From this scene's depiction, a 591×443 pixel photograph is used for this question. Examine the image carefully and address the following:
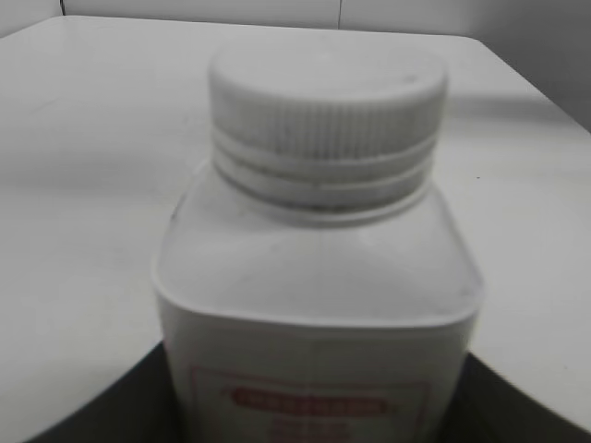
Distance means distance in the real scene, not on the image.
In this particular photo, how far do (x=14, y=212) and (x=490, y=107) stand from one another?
37.6 centimetres

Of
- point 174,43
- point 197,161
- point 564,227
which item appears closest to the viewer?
point 564,227

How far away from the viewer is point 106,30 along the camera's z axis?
1.876 feet

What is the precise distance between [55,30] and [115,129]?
1.041 feet

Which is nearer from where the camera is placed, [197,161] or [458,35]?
[197,161]

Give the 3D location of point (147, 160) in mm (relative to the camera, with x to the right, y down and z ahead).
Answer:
(-98, -31, 300)

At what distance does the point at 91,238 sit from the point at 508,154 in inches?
11.05

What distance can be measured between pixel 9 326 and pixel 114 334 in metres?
0.042

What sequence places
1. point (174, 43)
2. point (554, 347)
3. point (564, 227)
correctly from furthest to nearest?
point (174, 43), point (564, 227), point (554, 347)

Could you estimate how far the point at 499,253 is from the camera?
0.767 feet

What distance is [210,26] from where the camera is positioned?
2.034 ft

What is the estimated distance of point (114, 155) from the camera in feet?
0.993

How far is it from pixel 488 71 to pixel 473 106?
0.119 meters

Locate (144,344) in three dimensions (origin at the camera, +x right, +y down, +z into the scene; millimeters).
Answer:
(-58, 53, 175)

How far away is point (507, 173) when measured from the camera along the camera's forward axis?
0.307 metres

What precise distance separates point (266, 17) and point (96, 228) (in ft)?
1.607

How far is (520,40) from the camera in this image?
0.631 m

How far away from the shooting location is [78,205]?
253mm

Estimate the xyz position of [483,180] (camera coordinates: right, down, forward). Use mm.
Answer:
(122, -17, 297)

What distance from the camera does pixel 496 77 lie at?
0.483 meters

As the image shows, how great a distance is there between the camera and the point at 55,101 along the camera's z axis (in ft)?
1.231

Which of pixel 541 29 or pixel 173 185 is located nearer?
pixel 173 185

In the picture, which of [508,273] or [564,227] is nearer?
[508,273]
